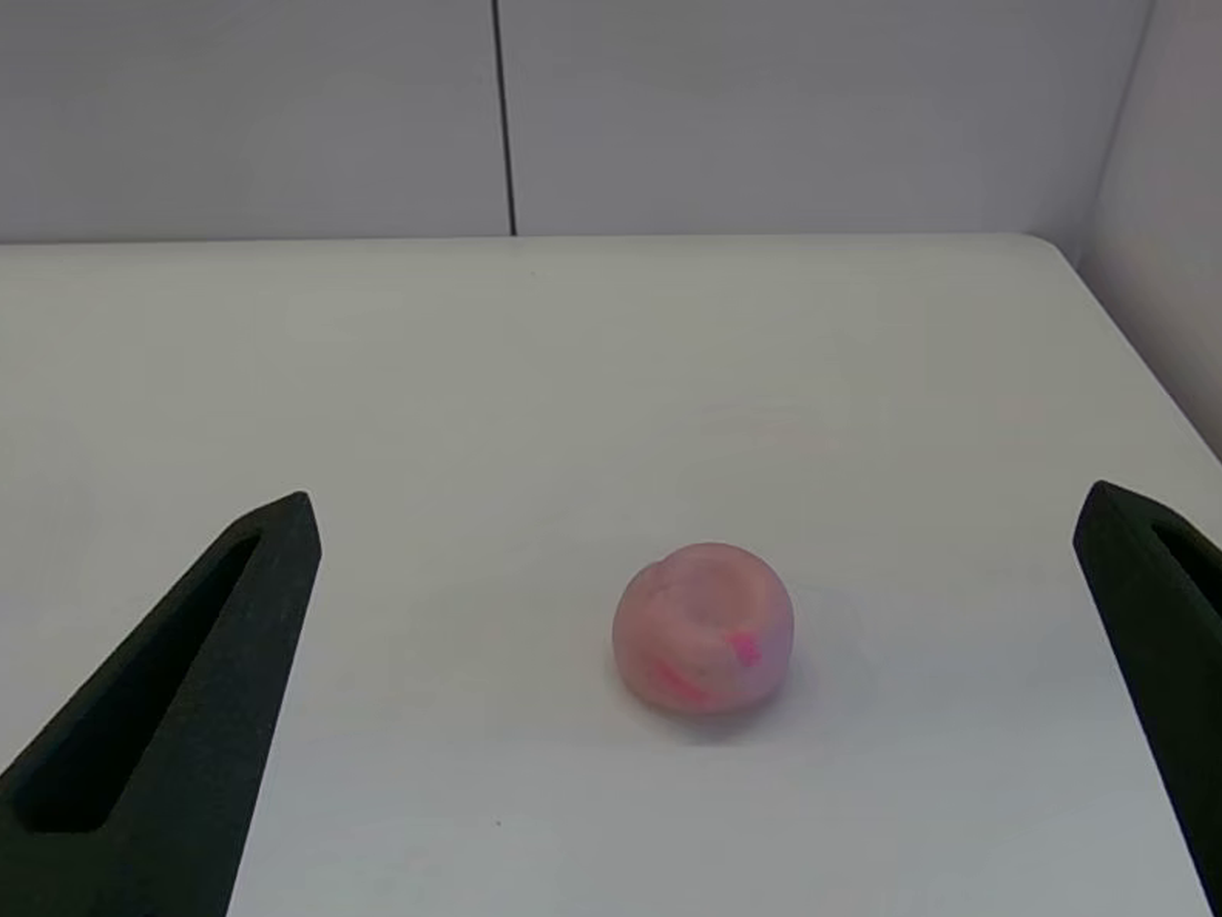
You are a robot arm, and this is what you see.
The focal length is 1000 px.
distance camera the peach
Give it in m. Use a full sentence. Answer: The peach lies at roughly 0.339 meters from the camera.
open gripper how much for the peach in m? Use a full sentence. Answer: Edge to edge, the peach spans 0.064 meters.
